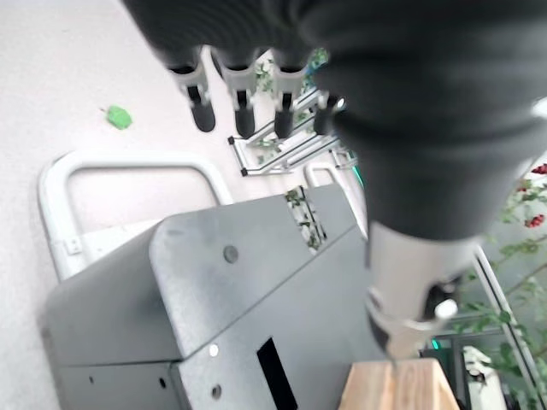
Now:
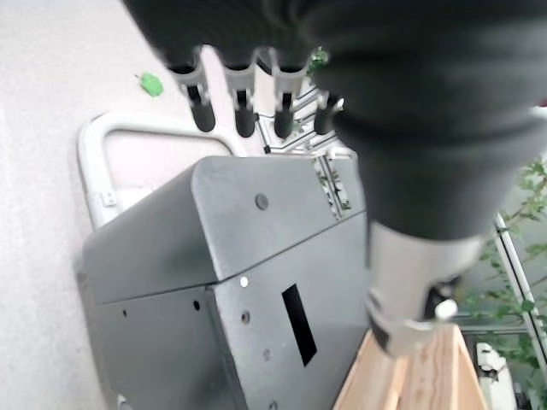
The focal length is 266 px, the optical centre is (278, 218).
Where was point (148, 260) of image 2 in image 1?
[111, 327]
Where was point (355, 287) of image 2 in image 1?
[336, 323]
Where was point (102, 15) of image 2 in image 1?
[63, 50]
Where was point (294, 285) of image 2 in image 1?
[270, 340]
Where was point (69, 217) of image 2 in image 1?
[31, 269]
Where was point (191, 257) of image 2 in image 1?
[154, 330]
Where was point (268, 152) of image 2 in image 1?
[246, 174]
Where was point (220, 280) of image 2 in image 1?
[185, 356]
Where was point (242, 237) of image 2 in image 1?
[209, 300]
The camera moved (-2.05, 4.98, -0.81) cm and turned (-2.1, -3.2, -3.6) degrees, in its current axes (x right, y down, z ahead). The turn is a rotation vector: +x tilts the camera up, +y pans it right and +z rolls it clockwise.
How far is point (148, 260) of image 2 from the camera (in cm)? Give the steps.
Match in image 1: (111, 327)
Lens distortion: small
Corrected for the turn = (111, 327) rotated by (2.1, 3.2, 3.6) degrees = (127, 303)
Disparity in y = 303 − 260 = 43 px
Pixels from centre = 303 − 218 = 85 px
Depth = (focal length × move down − pixels from centre × move ahead) ÷ disparity = (266 × 4.98 − 85 × (-0.81)) ÷ 43 = (1324.68 − (-68.85)) ÷ 43 = 1393.53 ÷ 43 = 32.4 cm
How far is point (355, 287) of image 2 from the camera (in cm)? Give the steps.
Match in image 1: (336, 323)
Lens distortion: small
Corrected for the turn = (336, 323) rotated by (2.1, 3.2, 3.6) degrees = (344, 317)
Disparity in y = 317 − 287 = 30 px
Pixels from centre = 317 − 218 = 99 px
Depth = (focal length × move down − pixels from centre × move ahead) ÷ disparity = (266 × 4.98 − 99 × (-0.81)) ÷ 30 = (1324.68 − (-80.19)) ÷ 30 = 1404.87 ÷ 30 = 46.8 cm
